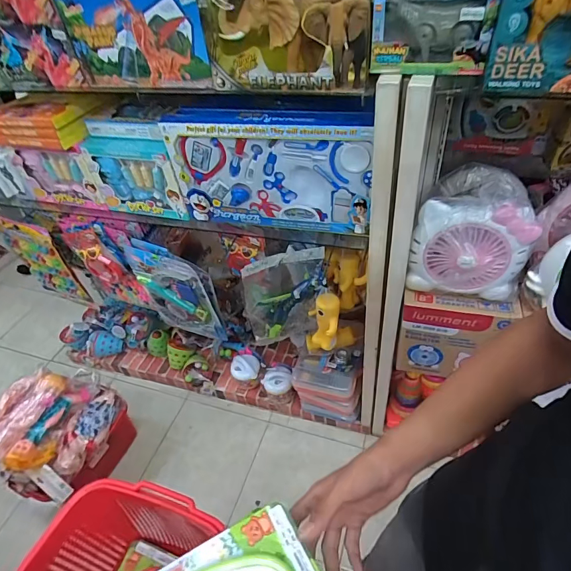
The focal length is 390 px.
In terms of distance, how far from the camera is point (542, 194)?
43.87 inches

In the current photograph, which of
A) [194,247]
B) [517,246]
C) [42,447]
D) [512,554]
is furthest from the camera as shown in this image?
[194,247]

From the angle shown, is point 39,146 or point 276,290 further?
point 276,290

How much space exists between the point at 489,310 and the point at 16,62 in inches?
48.68

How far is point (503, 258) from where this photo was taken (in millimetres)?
845

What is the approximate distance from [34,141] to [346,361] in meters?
1.133

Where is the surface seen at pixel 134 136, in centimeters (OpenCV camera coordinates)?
(-38.3, -37.9, 99.6)

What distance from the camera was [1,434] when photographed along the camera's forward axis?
124.6cm

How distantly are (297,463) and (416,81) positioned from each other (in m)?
1.325

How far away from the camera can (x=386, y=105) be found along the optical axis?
2.257 feet

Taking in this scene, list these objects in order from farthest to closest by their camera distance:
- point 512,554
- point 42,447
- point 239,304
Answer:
point 239,304 > point 42,447 > point 512,554

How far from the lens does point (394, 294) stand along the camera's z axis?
1034 millimetres

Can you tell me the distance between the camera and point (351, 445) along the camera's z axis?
4.840 ft

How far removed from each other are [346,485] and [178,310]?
103.5cm

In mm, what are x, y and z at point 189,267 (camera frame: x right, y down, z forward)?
(-289, -55, 1178)

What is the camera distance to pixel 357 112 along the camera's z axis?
0.796 meters

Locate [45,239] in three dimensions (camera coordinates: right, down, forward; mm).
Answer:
(-810, -156, 1335)

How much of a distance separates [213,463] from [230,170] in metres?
1.099

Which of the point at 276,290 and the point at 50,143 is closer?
the point at 50,143

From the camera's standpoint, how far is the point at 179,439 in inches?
61.05

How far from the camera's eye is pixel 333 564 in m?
0.444

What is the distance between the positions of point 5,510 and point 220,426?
80.7 centimetres

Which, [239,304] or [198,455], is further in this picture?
[239,304]
